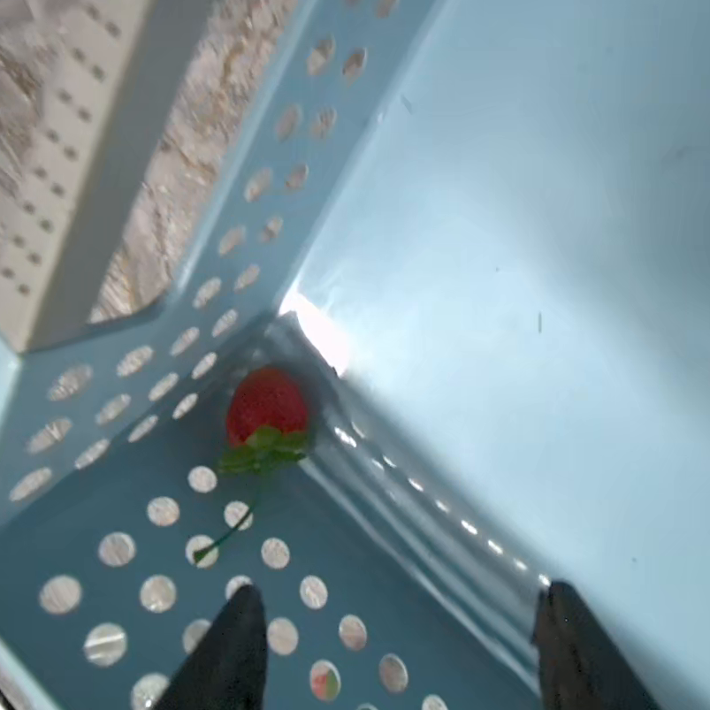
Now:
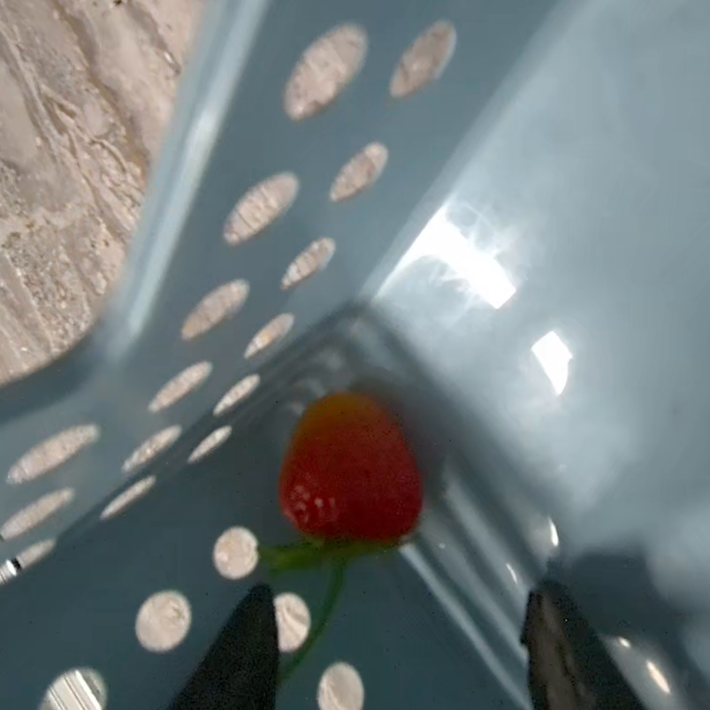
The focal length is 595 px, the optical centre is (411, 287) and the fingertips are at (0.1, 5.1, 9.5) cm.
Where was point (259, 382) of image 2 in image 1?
[216, 360]
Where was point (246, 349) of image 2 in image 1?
[214, 329]
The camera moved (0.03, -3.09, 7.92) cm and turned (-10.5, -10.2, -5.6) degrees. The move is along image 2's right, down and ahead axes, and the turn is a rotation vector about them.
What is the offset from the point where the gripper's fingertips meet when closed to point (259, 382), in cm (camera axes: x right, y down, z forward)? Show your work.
Same point in image 1: (216, 360)
Lens distortion: small
Without the rotation = (216, 360) rotated by (10.5, 10.2, 5.6) degrees = (328, 236)
Parallax in y = 236 - 382 = -146 px
Pixels from centre = 236 - 287 = -51 px
Depth = (focal length * move down - pixels from centre * move ahead) / parallax = (595 * (-3.09) - (-51) * 7.92) / (-146) = (-1838.55 - (-403.92)) / (-146) = -1434.63 / (-146) = 9.8 cm
Right of the camera = (x - centre x) * depth / focal length = (259 - 411) * 9.8 / 595 = -2.5 cm
Down from the camera = (y - centre y) * depth / focal length = (382 - 287) * 9.8 / 595 = 1.6 cm
From the fingertips = (right, down, depth) - fingertips = (-2.5, 1.6, 9.8) - (0.1, 5.1, 9.5) = (-2.6, -3.5, 0.3) cm
Between the fingers? no
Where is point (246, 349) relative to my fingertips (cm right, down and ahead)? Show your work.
Same point in image 1: (214, 329)
Lens distortion: small
Without the rotation = (214, 329) rotated by (10.5, 10.2, 5.6) degrees = (328, 206)
Parallax in y = 206 - 349 = -143 px
Pixels from centre = 206 - 287 = -81 px
Depth = (focal length * move down - pixels from centre * move ahead) / parallax = (595 * (-3.09) - (-81) * 7.92) / (-143) = (-1838.55 - (-641.52)) / (-143) = -1197.03 / (-143) = 8.4 cm
Right of the camera = (x - centre x) * depth / focal length = (246 - 411) * 8.4 / 595 = -2.3 cm
Down from the camera = (y - centre y) * depth / focal length = (349 - 287) * 8.4 / 595 = 0.9 cm
From the fingertips = (right, down, depth) - fingertips = (-2.3, 0.9, 8.4) - (0.1, 5.1, 9.5) = (-2.4, -4.2, -1.1) cm
Between the fingers? no
